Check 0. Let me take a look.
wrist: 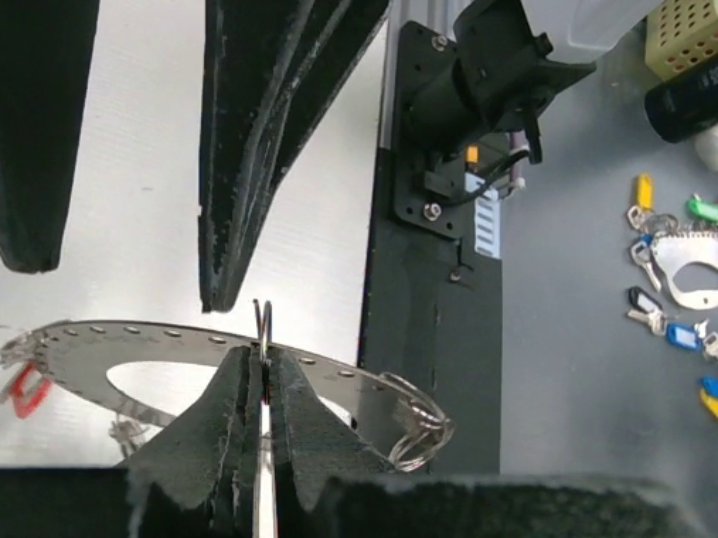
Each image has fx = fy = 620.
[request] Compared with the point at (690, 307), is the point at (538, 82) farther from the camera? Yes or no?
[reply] No
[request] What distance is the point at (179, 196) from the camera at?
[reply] 39.6 centimeters
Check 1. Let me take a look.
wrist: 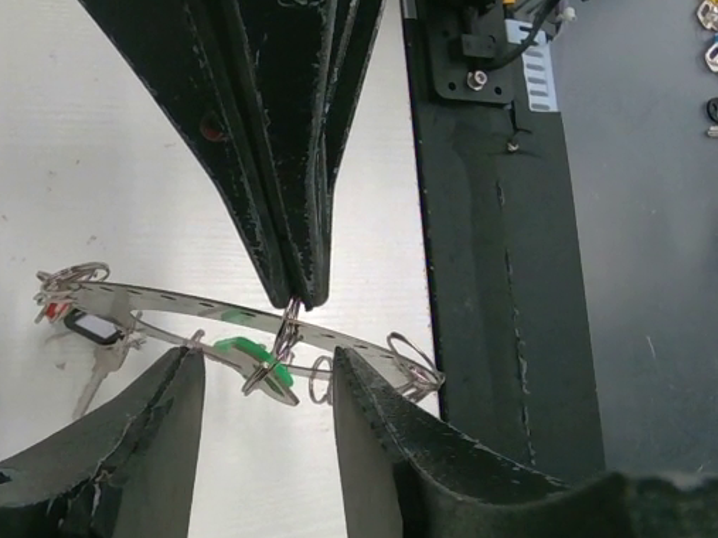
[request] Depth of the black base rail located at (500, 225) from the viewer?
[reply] 45.7 centimeters
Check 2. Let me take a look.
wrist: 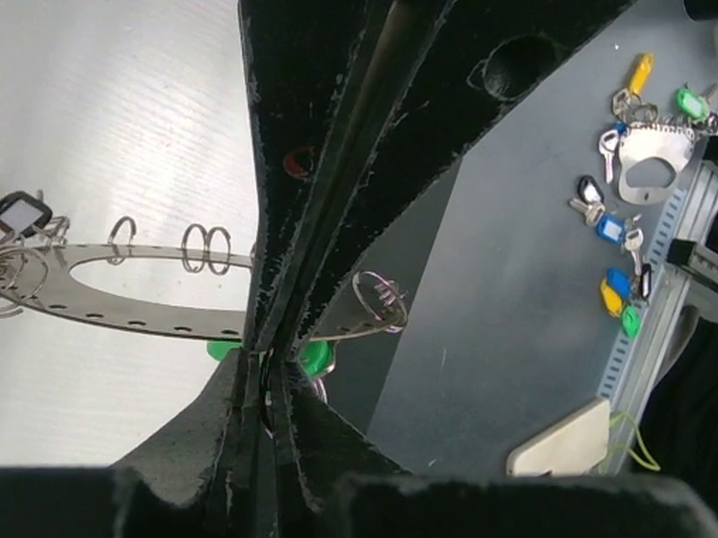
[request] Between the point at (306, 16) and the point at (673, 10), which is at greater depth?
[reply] The point at (673, 10)
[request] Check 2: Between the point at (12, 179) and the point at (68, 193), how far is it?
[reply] 3.1 centimeters
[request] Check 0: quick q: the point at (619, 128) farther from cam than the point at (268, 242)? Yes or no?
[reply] Yes
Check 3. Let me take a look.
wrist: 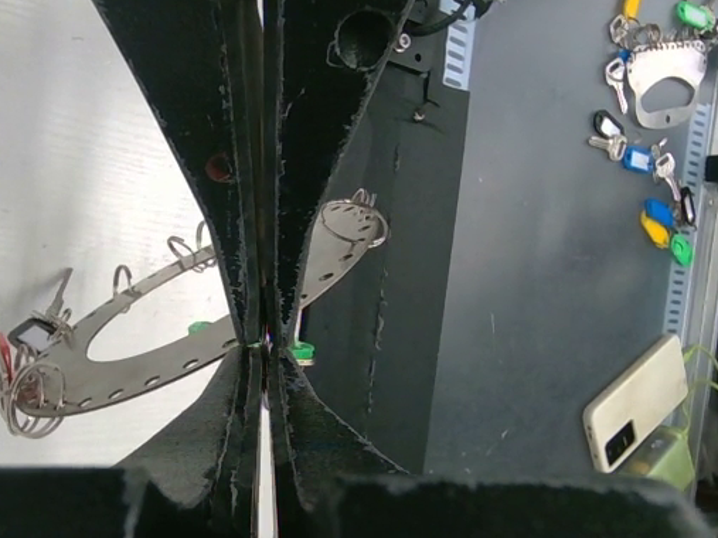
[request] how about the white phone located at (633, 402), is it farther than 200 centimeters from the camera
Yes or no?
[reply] No
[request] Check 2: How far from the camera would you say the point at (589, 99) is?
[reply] 61.7 centimeters
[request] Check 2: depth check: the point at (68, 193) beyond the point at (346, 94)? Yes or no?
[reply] Yes
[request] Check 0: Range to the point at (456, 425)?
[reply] 46.9 centimeters
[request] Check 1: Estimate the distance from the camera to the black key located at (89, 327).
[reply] 31.8 centimeters
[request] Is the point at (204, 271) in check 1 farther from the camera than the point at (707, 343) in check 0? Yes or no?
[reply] No
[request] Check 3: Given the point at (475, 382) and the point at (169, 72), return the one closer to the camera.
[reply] The point at (169, 72)
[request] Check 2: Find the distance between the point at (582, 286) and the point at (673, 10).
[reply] 29.3 centimeters
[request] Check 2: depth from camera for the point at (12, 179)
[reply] 31.0 centimeters
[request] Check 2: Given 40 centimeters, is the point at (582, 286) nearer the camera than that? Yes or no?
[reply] No
